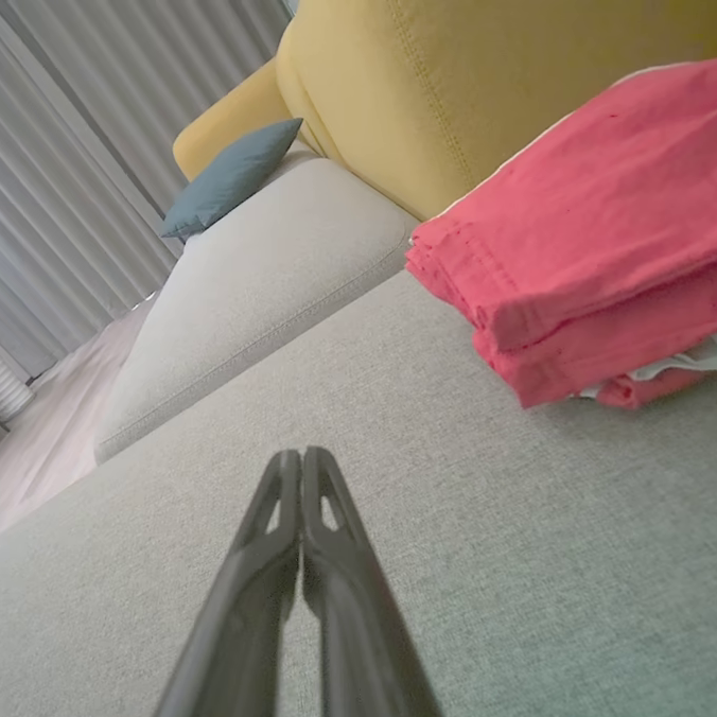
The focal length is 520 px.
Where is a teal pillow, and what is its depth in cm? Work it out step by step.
Position in the image: (232, 178)
Edges: (173, 237), (290, 120)
Span in the image = sqrt((290 - 173)^2 + (237 - 120)^2) = 165 px
True span: about 53.9 cm
Distance = focal length * true span / span in the image = 520 * 53.9 / 165 = 169.9 cm
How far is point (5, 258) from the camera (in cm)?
369.9
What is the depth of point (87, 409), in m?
2.378
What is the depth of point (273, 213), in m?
1.053
